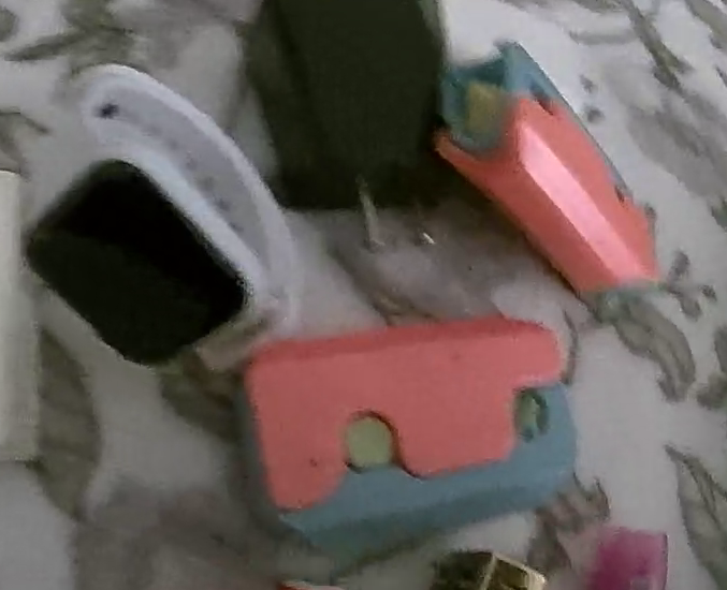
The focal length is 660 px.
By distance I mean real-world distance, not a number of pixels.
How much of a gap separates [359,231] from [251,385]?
5.7 centimetres

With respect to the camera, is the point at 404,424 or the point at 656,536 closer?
the point at 404,424

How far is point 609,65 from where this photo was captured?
0.226 metres

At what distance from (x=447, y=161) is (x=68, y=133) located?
88 millimetres

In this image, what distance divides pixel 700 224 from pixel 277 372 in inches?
6.62

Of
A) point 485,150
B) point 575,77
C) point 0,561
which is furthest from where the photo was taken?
point 575,77

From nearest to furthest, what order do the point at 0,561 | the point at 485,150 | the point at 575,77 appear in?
the point at 0,561 → the point at 485,150 → the point at 575,77

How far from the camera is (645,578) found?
0.137 meters

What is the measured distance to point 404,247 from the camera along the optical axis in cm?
16.2

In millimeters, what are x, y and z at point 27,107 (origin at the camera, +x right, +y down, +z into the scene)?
(-79, -52, 147)

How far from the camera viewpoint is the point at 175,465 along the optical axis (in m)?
0.124

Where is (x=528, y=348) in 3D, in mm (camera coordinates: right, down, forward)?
(35, 10, 139)

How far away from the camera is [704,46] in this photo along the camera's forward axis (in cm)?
26.2

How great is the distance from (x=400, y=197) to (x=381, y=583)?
0.288ft

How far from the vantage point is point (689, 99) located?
0.239m

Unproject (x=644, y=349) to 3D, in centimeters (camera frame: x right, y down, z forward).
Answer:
(8.1, 1.1, 17.8)

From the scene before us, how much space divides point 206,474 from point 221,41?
4.63 inches

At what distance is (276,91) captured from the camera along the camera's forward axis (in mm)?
150

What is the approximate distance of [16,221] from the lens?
0.342ft

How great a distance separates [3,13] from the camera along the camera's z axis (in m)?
0.157

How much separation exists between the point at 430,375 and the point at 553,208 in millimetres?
47

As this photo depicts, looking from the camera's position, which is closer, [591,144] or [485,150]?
[485,150]

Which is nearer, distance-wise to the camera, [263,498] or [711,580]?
[263,498]
